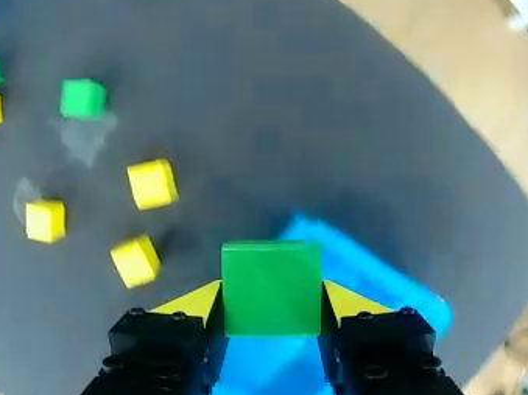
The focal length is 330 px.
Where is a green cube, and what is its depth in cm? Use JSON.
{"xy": [271, 288], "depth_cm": 10.3}
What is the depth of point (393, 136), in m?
0.299
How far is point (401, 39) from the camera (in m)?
1.031
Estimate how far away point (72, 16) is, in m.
0.254
